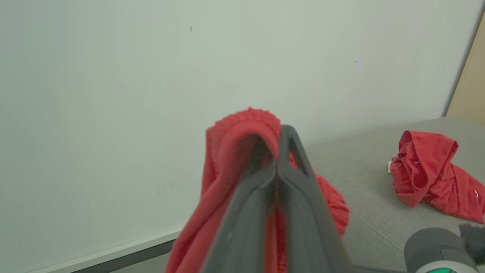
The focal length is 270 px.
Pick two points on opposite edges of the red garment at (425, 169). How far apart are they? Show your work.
Physical span ≈ 18.6 cm
Opposite edges: (392, 162), (480, 183)
Span in the image = √((480 − 392)² + (183 − 162)²) = 90 px
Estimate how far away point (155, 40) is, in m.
0.546
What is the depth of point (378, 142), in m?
0.773
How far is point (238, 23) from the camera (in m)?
0.633
